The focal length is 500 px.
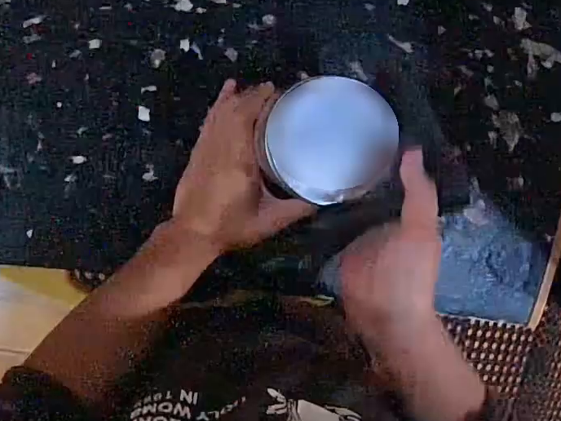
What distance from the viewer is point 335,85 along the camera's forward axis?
0.327 meters

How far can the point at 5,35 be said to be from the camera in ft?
1.325

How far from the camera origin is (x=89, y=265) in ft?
1.494

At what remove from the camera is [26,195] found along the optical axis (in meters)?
0.430

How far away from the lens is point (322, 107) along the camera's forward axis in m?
0.328

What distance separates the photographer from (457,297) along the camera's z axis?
1.748 ft

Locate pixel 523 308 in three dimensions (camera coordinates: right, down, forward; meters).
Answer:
(0.298, 0.108, 0.555)

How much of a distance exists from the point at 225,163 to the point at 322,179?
0.112m

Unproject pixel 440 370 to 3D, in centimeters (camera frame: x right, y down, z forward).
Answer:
(10.6, 10.1, 30.5)

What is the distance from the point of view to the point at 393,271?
0.306 m

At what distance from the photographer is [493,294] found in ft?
1.781

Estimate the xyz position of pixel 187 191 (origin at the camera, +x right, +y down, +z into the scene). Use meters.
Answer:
(-0.080, -0.017, 0.428)

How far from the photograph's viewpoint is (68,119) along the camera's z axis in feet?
1.400
